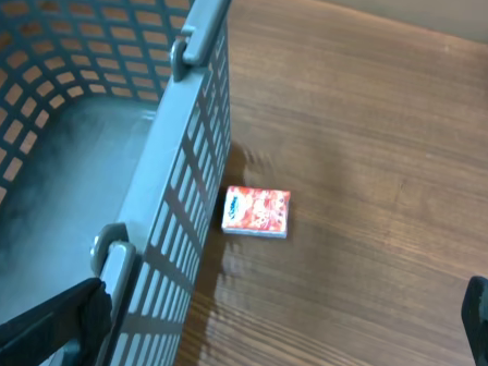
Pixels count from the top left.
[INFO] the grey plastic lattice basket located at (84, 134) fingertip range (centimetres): 44
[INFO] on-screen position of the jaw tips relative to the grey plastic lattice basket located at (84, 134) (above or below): below
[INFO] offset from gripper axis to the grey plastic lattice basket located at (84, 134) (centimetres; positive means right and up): (-25, -8)
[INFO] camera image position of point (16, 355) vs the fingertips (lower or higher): lower
